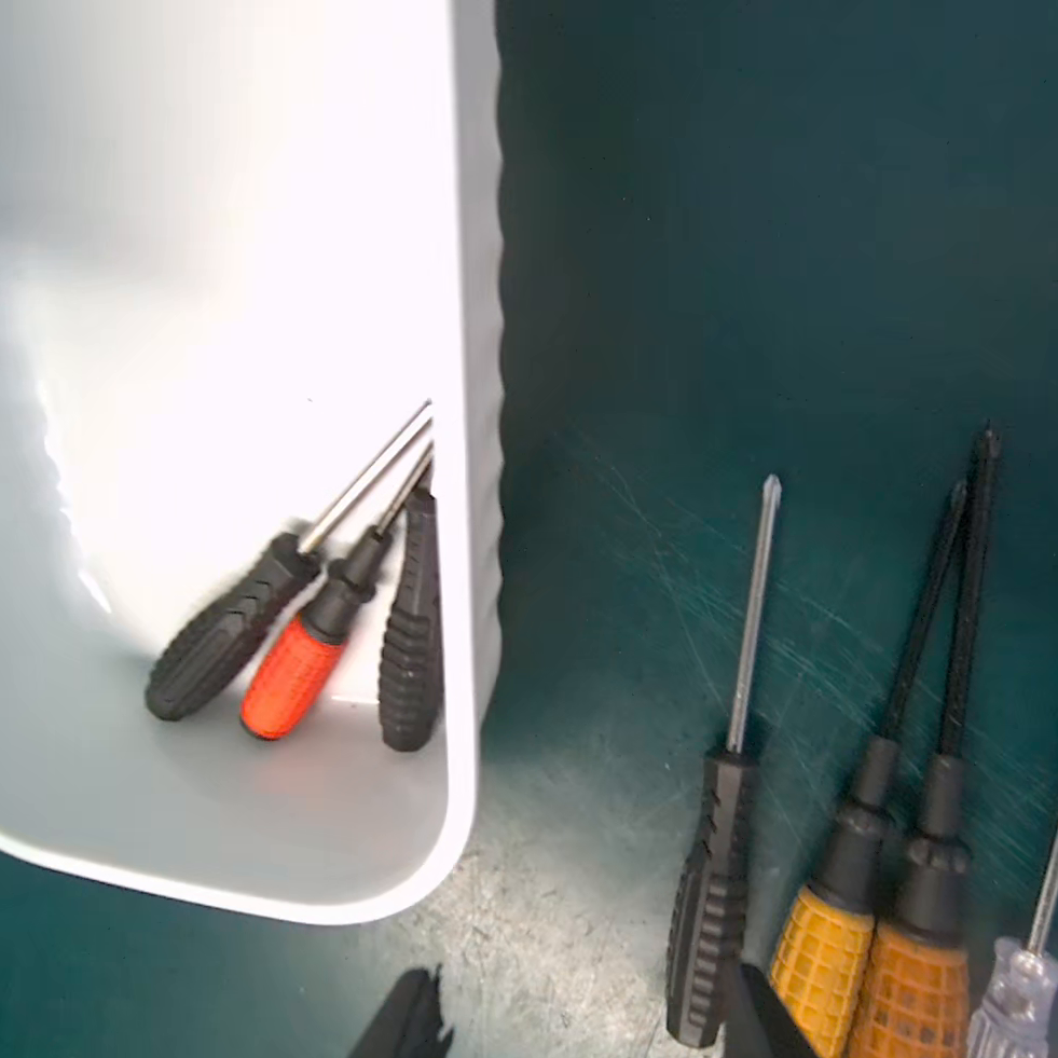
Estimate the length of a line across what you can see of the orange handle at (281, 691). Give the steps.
True span ≈ 3.5 cm
Edge pixels: (255, 736), (315, 637)
Apparent span = √((315 - 255)² + (736 - 637)²) = 116 px
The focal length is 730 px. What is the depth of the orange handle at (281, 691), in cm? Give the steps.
Depth = focal length × true span / apparent span = 730 × 3.5 / 116 = 22.0 cm
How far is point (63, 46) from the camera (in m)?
0.174
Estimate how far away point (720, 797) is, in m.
0.193
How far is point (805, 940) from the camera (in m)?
0.183
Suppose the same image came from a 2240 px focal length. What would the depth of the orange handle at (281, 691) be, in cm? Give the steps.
Depth = focal length × true span / apparent span = 2240 × 3.5 / 116 = 67.6 cm
